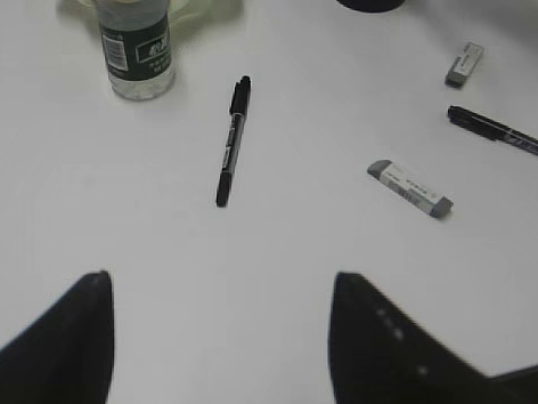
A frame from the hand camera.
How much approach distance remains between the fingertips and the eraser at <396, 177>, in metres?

The fingertips would draw even with the eraser at <396, 177> after a forward move of 0.293 m.

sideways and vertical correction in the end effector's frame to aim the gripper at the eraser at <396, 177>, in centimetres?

In gripper coordinates, pointing the fingers straight at the eraser at <396, 177> calls for a shift of 13.7 cm to the right and 8.7 cm down.

